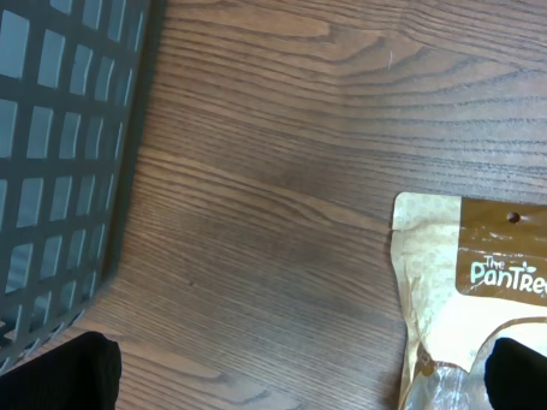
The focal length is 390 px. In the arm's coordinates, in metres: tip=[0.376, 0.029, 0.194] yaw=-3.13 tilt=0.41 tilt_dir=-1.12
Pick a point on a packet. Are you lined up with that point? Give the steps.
Packet: pixel (517, 271)
Where the gripper would land: (346, 241)
Error right in the picture: about 0.111 m
Error up in the picture: about -0.011 m
Picture right, in the arm's axes = (cos(yaw), sin(yaw)) = (cos(-3.13), sin(-3.13)) = (-1.000, -0.012)
Picture up, in the arm's axes = (-sin(yaw), cos(yaw)) = (0.012, -1.000)
Move = error right * picture right + error up * picture up = 0.111 * (-1.000, -0.012) + (-0.011) * (0.012, -1.000) = (-0.111, 0.010) m
Goal = tip + move = (0.376, 0.029) + (-0.111, 0.010) = (0.265, 0.039) m
Distance to move = sqrt((-0.111)^2 + 0.010^2) = 0.111 m
Lined up (within 0.02 m)? 0.111 >= 0.02, so no
